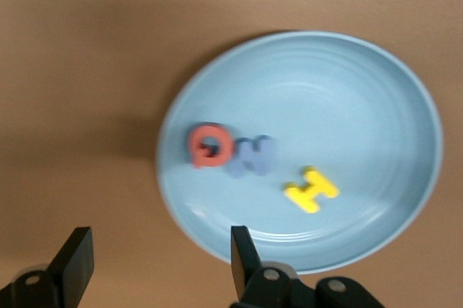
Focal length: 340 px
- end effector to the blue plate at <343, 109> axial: 8.8 cm
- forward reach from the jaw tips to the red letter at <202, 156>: 9.6 cm
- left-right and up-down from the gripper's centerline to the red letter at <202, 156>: right 2.6 cm, up 1.7 cm
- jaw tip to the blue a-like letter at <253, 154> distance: 11.6 cm
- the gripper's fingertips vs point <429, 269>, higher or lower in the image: higher
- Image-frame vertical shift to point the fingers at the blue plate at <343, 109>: up
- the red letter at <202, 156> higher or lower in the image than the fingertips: higher
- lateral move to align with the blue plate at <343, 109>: right 12.8 cm
